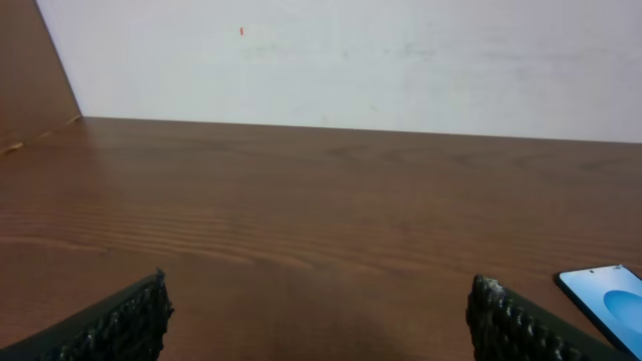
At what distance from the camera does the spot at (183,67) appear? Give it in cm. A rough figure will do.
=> 59 cm.
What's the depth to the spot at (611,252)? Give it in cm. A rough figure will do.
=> It's about 34 cm away.
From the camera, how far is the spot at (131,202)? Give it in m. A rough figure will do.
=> It's roughly 0.41 m from the lens.
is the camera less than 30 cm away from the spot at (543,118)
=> No.
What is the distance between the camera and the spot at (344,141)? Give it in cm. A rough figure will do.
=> Close to 57 cm.
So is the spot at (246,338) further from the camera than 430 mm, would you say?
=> No.
